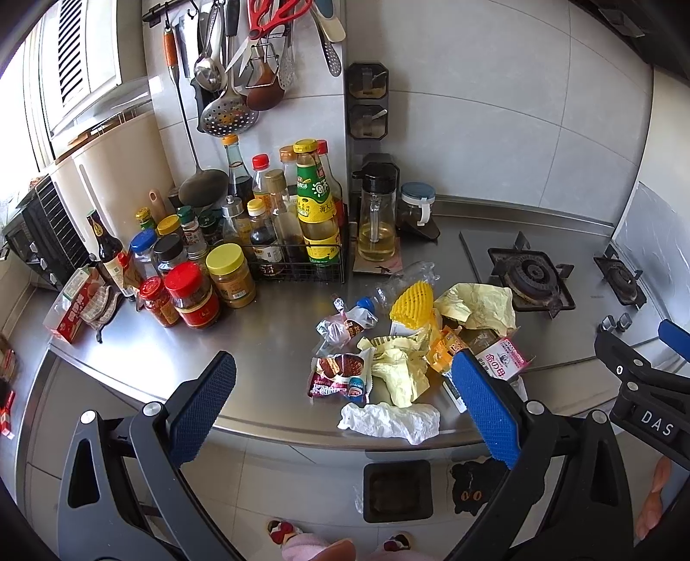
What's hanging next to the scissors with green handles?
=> The scissors' handles are red; kitchen utensils hang beside them.
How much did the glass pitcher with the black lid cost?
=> I can't tell its price from the photo.
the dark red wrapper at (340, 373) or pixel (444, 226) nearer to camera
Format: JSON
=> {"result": "dark red wrapper at (340, 373)"}
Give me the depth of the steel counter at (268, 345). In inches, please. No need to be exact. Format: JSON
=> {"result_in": 17}
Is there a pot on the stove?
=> No, there is no pot on the stove.
